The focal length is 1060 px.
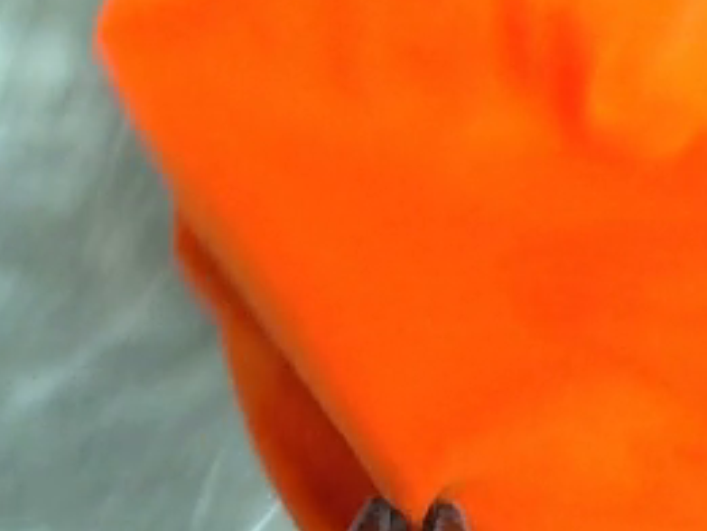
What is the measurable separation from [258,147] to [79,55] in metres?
0.041

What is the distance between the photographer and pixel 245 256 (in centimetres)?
23.4

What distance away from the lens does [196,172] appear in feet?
0.776

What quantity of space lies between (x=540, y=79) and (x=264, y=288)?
0.096 m

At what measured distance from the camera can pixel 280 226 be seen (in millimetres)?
238

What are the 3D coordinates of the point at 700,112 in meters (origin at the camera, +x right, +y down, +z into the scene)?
(0.098, -0.043, 0.298)

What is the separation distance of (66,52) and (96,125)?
16 mm

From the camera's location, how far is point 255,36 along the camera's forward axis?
0.247 metres

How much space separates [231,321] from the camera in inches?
9.65

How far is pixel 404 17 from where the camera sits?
0.855 ft

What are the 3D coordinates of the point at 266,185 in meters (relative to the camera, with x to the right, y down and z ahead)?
(-0.018, -0.017, 0.240)

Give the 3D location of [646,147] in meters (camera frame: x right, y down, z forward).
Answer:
(0.080, -0.032, 0.290)

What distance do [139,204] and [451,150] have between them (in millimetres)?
75

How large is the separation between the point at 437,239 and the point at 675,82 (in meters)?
0.091

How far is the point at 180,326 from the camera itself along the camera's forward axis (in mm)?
257

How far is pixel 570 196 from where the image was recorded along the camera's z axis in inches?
10.84

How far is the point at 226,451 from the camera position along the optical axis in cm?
27.0
